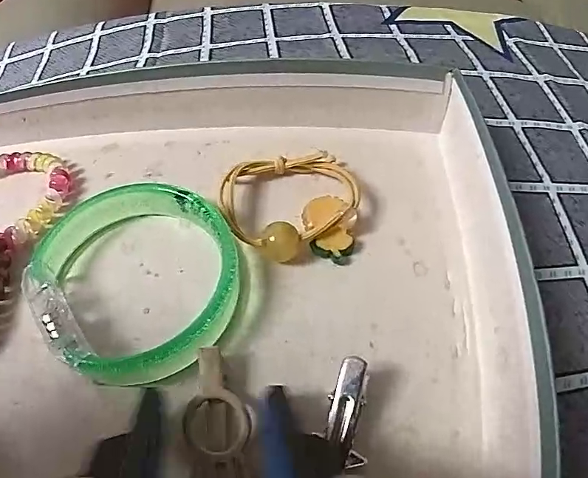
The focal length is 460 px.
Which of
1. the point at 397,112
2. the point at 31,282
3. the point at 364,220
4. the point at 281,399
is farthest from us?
the point at 397,112

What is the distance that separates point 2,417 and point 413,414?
13.4cm

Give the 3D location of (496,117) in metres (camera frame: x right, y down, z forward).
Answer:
(0.104, -0.063, 0.210)

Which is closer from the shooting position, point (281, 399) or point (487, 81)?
point (281, 399)

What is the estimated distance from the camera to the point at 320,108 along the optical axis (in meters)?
0.190

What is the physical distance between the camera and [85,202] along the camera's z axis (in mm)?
160

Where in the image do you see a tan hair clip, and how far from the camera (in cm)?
(219, 434), 11.9 cm

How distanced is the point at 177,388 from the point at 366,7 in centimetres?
26.5

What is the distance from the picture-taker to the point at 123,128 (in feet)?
0.652

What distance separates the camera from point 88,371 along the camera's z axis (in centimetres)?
12.3

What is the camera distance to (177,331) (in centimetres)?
14.0

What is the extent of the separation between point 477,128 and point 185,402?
137 millimetres

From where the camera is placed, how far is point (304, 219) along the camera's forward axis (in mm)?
160

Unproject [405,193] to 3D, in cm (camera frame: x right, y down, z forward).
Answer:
(4.4, -1.8, 17.6)

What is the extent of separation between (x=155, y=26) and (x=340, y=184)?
18.8 cm

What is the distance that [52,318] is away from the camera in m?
0.129

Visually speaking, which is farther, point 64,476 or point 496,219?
point 496,219

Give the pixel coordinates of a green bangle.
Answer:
(149, 198)

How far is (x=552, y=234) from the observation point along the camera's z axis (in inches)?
6.59

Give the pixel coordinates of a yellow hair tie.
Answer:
(326,220)

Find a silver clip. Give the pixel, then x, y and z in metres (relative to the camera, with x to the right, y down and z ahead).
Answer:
(345, 397), at (0.015, 0.043, 0.118)
